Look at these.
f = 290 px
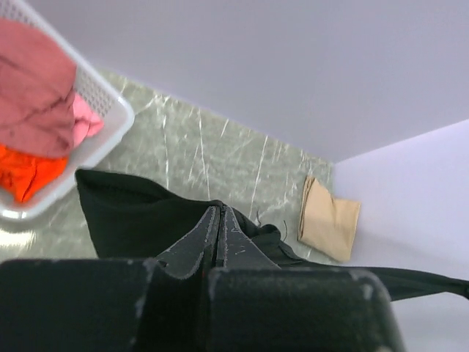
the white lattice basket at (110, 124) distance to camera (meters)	0.53
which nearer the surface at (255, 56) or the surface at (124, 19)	surface at (124, 19)
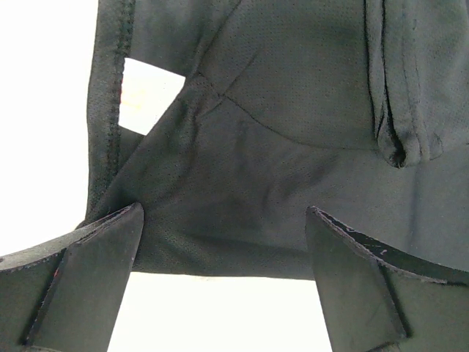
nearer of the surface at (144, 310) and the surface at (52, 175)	surface at (52, 175)
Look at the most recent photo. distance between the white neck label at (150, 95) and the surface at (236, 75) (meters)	0.04
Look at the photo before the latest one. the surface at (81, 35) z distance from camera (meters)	0.55
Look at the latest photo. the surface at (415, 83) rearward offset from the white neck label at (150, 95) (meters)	0.02
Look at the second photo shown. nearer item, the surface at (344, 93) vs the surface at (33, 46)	surface at (33, 46)
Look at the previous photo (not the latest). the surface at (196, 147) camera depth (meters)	0.72
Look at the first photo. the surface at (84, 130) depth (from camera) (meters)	0.53
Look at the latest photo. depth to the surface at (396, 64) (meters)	0.15
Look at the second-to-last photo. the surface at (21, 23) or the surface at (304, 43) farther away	surface at (304, 43)
